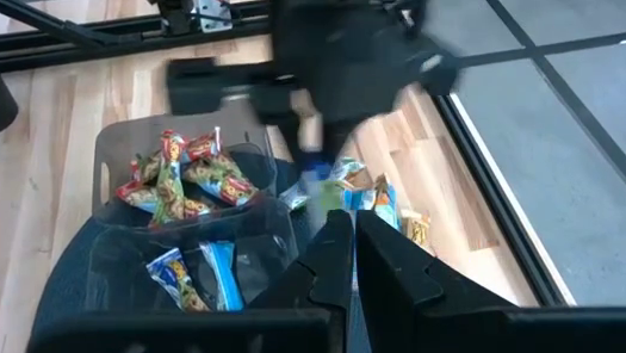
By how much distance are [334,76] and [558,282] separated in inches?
15.60

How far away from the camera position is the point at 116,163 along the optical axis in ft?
1.586

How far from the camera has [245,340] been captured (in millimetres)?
35

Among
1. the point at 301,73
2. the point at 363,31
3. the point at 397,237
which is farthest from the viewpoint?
the point at 301,73

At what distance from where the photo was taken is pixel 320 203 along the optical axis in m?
0.285

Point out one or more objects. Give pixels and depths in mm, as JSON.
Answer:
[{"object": "table", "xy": [464, 217], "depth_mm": 487}]

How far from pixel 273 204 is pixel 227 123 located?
15.8 centimetres

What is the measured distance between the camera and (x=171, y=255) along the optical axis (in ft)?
1.437

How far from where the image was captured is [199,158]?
49.5 cm

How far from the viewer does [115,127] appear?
0.462 meters

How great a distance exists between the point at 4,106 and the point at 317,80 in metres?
0.560

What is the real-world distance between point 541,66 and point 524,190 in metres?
0.761

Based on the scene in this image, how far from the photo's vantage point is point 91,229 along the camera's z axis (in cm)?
47.9

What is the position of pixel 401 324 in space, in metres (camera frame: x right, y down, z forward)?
(0.016, 0.026, 0.068)

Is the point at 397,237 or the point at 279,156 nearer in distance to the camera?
the point at 397,237

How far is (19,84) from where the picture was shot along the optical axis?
613 mm

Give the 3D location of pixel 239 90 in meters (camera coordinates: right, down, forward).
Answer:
(-0.041, -0.048, 0.215)

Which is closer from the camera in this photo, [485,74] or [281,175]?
[281,175]
